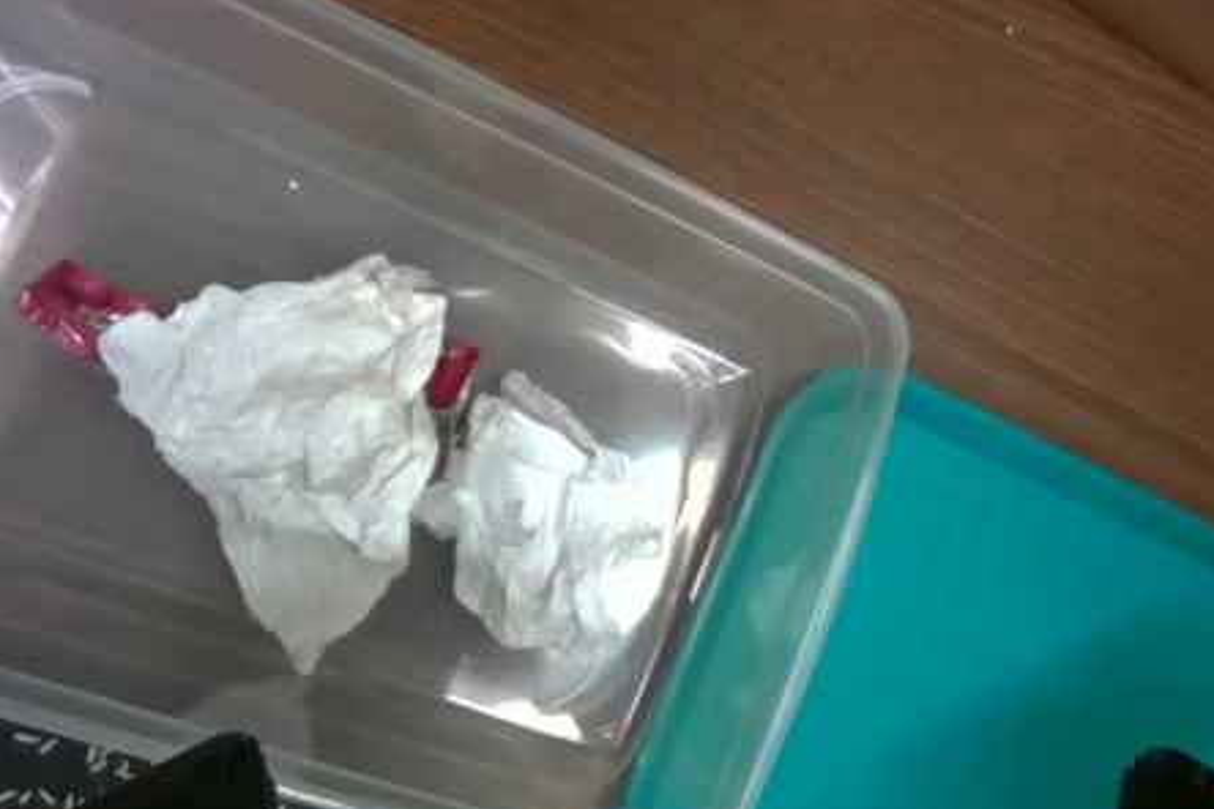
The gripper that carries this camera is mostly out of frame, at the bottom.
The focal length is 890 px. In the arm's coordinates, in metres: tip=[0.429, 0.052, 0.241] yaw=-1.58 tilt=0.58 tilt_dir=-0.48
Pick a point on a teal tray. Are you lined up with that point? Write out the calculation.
Teal tray: at (1070, 632)
Going straight down, the gripper lands at: (511, 601)
Error right in the picture ≈ 0.251 m
Error up in the picture ≈ -0.022 m
Picture right, in the arm's axes = (cos(yaw), sin(yaw)) = (cos(-1.58), sin(-1.58)) = (-0.009, -1.000)
Picture up, in the arm's axes = (-sin(yaw), cos(yaw)) = (1.000, -0.009)
Move = error right × picture right + error up × picture up = 0.251 × (-0.009, -1.000) + (-0.022) × (1.000, -0.009) = (-0.024, -0.251) m
Goal = tip + move = (0.429, 0.052) + (-0.024, -0.251) = (0.405, -0.199) m
Distance to move = √((-0.024)² + (-0.251)²) = 0.252 m
Lined up (within 0.02 m)? 0.252 ≥ 0.02, so no
